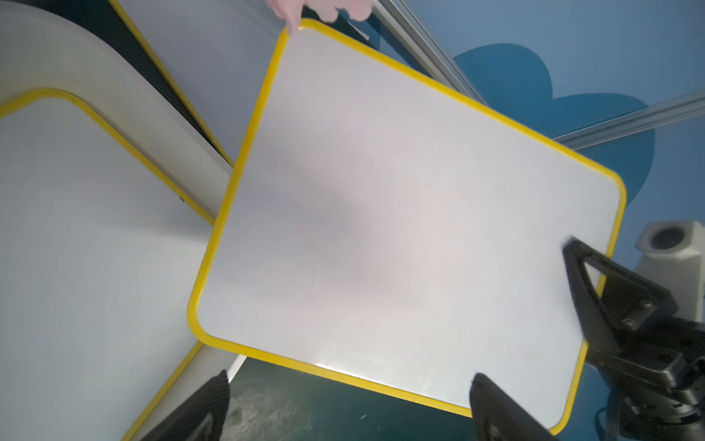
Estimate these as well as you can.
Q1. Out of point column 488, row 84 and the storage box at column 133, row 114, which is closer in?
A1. the storage box at column 133, row 114

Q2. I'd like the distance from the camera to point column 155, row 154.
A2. 21.9 centimetres

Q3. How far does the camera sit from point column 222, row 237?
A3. 14.4 centimetres

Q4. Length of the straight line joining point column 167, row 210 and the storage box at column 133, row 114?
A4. 8.0 centimetres

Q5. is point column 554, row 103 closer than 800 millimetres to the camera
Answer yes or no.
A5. yes

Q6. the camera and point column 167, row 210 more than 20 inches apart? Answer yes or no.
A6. no

